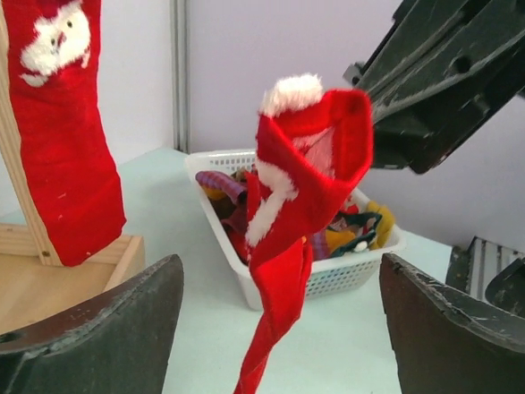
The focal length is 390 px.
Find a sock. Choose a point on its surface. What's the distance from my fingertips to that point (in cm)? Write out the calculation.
Where the fingertips would meet: at (281, 262), depth ~ 14.9 cm
Sock: at (53, 26), depth ~ 22.4 cm
Ahead = object depth - fingertip depth = 22.4 - 14.9 = 7.5 cm
Right of the fingertips ~ -13.5 cm
Down from the fingertips ~ -13.0 cm
Straight-line distance = sqrt(ahead**2 + right**2 + down**2) = sqrt(7.5**2 + (-13.5)**2 + (-13.0)**2) = 20.2 cm
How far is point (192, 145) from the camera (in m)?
1.000
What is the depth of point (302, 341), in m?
0.508
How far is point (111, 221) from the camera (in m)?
0.352
